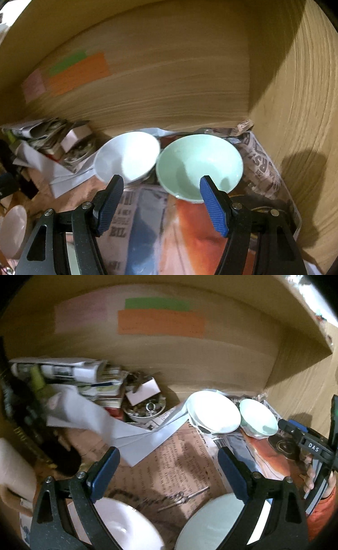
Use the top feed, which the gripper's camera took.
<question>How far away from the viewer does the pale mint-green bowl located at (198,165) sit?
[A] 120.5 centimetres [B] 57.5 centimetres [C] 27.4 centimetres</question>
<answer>C</answer>
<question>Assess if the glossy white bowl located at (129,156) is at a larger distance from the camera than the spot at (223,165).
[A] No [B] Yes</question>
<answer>B</answer>
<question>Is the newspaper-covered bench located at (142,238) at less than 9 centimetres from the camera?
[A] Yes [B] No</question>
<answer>B</answer>
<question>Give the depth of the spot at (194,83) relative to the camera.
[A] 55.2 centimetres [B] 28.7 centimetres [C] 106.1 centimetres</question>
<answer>B</answer>
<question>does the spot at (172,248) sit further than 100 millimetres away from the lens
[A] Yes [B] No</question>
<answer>A</answer>
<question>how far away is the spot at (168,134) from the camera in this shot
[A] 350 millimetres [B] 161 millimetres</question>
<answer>A</answer>
